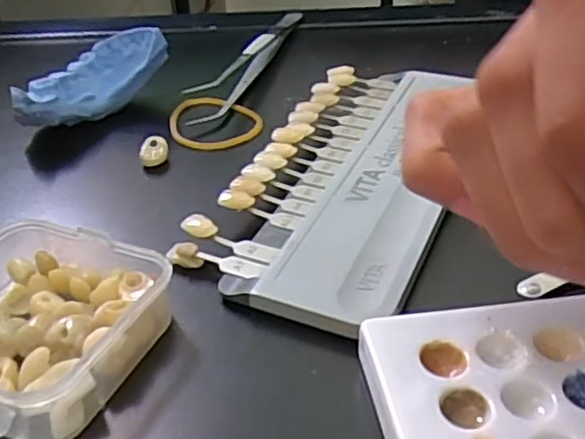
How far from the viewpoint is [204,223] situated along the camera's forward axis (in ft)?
0.64

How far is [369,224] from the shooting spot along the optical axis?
19.7 centimetres

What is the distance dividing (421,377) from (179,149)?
0.15 meters

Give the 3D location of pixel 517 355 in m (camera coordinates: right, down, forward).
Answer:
(0.051, 0.031, 0.151)

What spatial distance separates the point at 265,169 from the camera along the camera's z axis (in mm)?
221

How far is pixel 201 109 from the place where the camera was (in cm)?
29.2

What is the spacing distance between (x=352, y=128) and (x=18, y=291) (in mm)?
134

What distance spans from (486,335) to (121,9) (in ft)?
1.33

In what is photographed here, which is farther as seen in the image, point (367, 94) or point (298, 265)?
point (367, 94)

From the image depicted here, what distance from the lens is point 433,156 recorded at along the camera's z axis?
149 millimetres

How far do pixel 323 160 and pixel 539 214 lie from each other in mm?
125

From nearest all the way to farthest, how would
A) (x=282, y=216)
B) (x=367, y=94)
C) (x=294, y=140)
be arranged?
(x=282, y=216)
(x=294, y=140)
(x=367, y=94)

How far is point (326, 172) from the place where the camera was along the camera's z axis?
0.742ft

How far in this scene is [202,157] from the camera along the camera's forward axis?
0.841 ft

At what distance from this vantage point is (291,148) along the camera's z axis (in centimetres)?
23.1

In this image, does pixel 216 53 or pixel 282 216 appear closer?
pixel 282 216

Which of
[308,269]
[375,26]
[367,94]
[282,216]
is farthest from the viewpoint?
[375,26]

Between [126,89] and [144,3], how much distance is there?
0.22m

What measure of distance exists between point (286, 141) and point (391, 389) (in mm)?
119

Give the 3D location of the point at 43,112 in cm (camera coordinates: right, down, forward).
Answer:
(-9.9, -4.2, 25.5)

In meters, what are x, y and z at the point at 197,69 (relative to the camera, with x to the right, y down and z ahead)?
(-0.054, -0.086, 0.370)

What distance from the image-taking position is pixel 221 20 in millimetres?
385
